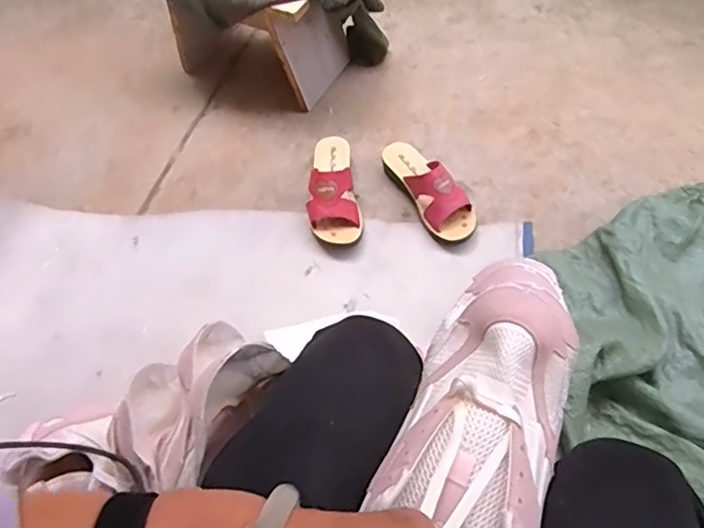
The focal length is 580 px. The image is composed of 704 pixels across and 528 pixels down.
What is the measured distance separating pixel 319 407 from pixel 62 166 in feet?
3.032

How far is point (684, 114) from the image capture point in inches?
44.13

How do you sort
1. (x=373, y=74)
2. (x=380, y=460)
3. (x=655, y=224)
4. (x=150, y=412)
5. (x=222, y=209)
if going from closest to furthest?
(x=380, y=460) < (x=150, y=412) < (x=655, y=224) < (x=222, y=209) < (x=373, y=74)

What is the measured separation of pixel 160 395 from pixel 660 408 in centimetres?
63.2

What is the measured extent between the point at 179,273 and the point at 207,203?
14.4 cm

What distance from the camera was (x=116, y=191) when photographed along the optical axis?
1.091m

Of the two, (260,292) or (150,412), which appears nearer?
(150,412)

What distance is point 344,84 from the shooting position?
1.188m

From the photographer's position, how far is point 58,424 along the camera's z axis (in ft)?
2.057

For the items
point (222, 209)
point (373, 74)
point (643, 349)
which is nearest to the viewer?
point (643, 349)

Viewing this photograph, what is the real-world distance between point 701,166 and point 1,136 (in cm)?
132.8

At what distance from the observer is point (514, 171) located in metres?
1.034

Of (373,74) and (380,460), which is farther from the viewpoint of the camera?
(373,74)

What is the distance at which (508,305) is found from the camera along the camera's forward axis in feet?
1.373

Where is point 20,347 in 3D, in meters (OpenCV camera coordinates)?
(-0.505, 0.127, 0.933)

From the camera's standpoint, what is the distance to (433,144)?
3.557 feet

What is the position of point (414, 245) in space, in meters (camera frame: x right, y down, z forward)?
(0.103, -0.030, 0.951)

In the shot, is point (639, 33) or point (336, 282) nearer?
point (336, 282)

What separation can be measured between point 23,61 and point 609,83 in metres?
1.215

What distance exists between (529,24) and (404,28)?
267 millimetres

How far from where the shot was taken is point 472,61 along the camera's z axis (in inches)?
46.99

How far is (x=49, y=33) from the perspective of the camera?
4.426 feet

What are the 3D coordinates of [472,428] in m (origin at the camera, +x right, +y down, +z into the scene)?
(0.081, 0.110, 0.385)
